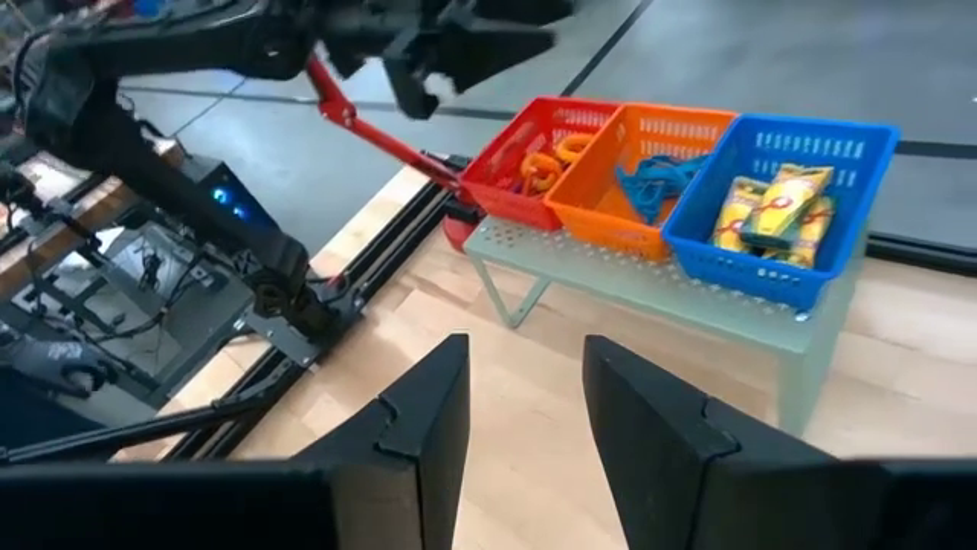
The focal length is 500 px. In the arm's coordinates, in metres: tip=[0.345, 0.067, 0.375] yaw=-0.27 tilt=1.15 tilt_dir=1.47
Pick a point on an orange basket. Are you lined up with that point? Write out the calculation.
Orange basket: pixel (649, 130)
Where the gripper would land, going straight down: below the picture
Gap right in the picture ≈ 0.080 m
Gap up in the picture ≈ 0.380 m
Picture right, in the arm's axes = (cos(yaw), sin(yaw)) = (cos(-0.27), sin(-0.27)) = (0.964, -0.267)
Picture up, in the arm's axes = (-sin(yaw), cos(yaw)) = (0.267, 0.964)
Move = gap right · picture right + gap up · picture up = 0.080 · (0.964, -0.267) + 0.380 · (0.267, 0.964) = (0.179, 0.345) m
Goal = tip + move = (0.345, 0.067) + (0.179, 0.345) = (0.524, 0.412) m
Length of the move = √(0.179² + 0.345²) = 0.389 m
Lined up (within 0.02 m)? 0.389 ≥ 0.02, so no
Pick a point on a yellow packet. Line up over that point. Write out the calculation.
Yellow packet: pixel (744, 196)
Where the gripper would land, going straight down: below the picture
Gap right in the picture ≈ 0.128 m
Gap up in the picture ≈ 0.262 m
Picture right, in the arm's axes = (cos(yaw), sin(yaw)) = (cos(-0.27), sin(-0.27)) = (0.964, -0.267)
Picture up, in the arm's axes = (-sin(yaw), cos(yaw)) = (0.267, 0.964)
Move = gap right · picture right + gap up · picture up = 0.128 · (0.964, -0.267) + 0.262 · (0.267, 0.964) = (0.193, 0.218) m
Goal = tip + move = (0.345, 0.067) + (0.193, 0.218) = (0.538, 0.285) m
Length of the move = √(0.193² + 0.218²) = 0.291 m
Lined up before moving (within 0.02 m)? 0.291 ≥ 0.02, so no
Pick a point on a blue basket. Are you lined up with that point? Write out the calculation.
Blue basket: pixel (765, 139)
Where the gripper would land, going straight down: below the picture
Gap right in the picture ≈ 0.162 m
Gap up in the picture ≈ 0.308 m
Picture right, in the arm's axes = (cos(yaw), sin(yaw)) = (cos(-0.27), sin(-0.27)) = (0.964, -0.267)
Picture up, in the arm's axes = (-sin(yaw), cos(yaw)) = (0.267, 0.964)
Move = gap right · picture right + gap up · picture up = 0.162 · (0.964, -0.267) + 0.308 · (0.267, 0.964) = (0.238, 0.254) m
Goal = tip + move = (0.345, 0.067) + (0.238, 0.254) = (0.583, 0.321) m
Length of the move = √(0.238² + 0.254²) = 0.348 m
Lined up (within 0.02 m)? 0.348 ≥ 0.02, so no
